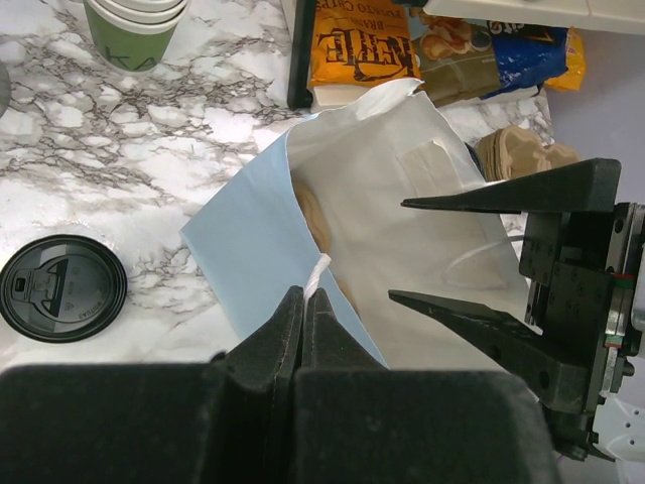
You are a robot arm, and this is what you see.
Along the camera's viewing axis, the spot at (255,32) is 484 mm out.
The z-distance from the camera to the spot at (163,234) is 407 mm.
The spot at (479,33) lies at a distance from the spot at (255,32) of about 338 mm.
Between the spot at (345,52) and the spot at (494,421), the one that comes first in depth is the spot at (494,421).
From where the picture was taken, the spot at (270,77) is about 488 mm away.
